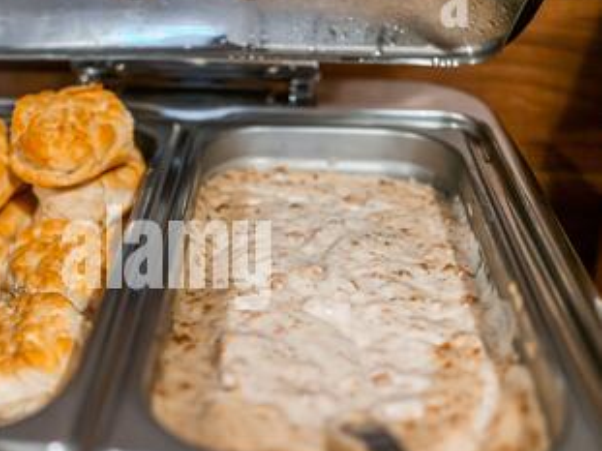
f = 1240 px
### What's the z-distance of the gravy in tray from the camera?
Approx. 660 mm.

